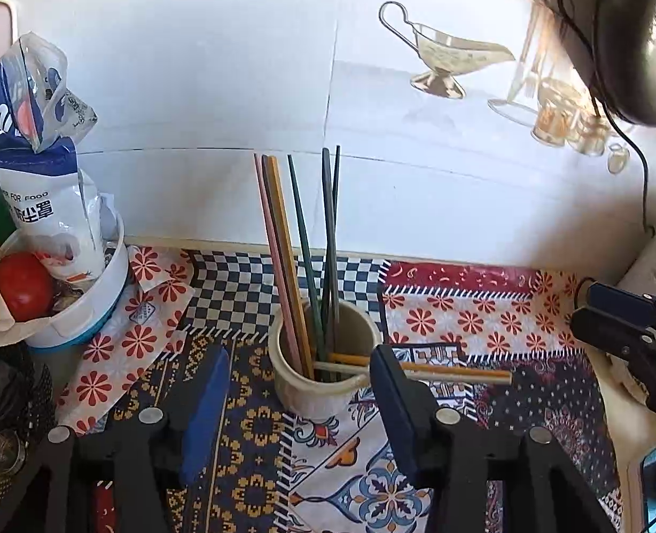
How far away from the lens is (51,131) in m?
0.158

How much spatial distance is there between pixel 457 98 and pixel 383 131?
3.16 inches

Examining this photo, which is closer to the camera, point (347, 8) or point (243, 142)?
point (347, 8)

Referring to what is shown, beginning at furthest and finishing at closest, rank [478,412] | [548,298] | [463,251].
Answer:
[548,298], [463,251], [478,412]

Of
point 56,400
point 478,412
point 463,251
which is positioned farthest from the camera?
point 463,251

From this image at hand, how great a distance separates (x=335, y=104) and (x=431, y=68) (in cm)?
9.5

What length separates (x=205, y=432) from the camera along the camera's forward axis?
8.0 centimetres

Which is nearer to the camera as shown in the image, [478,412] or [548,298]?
[478,412]

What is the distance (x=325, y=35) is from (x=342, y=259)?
0.249 m

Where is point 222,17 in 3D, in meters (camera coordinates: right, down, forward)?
(-0.082, -0.207, 0.204)

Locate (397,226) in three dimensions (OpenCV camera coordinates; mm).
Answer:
(81, -47, 375)

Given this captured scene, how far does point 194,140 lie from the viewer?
288 millimetres

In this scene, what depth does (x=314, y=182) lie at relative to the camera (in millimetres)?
331

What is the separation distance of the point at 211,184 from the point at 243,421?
0.246 meters

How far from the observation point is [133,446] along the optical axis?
0.059 meters

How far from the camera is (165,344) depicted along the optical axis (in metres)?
0.308

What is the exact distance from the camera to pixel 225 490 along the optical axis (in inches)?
9.19

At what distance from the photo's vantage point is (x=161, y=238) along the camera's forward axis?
0.377 m

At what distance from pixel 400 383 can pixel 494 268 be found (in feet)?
1.265

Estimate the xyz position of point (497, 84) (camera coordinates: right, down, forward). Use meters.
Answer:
(0.164, -0.171, 0.245)

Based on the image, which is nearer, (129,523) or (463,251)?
(129,523)

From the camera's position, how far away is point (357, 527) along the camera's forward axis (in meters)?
0.225

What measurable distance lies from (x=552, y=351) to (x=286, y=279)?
1.301 feet
